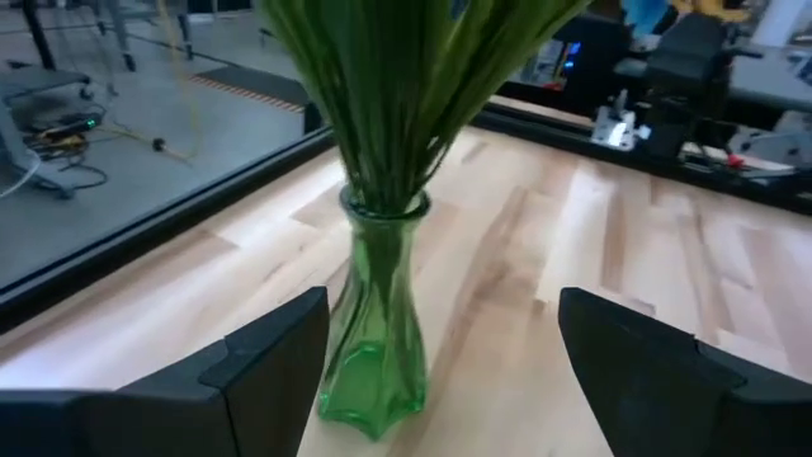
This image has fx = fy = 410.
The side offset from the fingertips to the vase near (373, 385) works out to 1.1 in to the left.
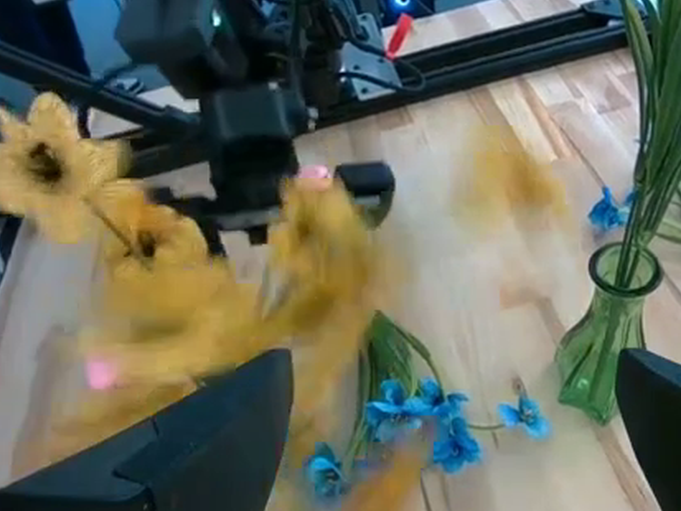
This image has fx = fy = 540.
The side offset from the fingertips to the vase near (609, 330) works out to 3.8 in to the right.
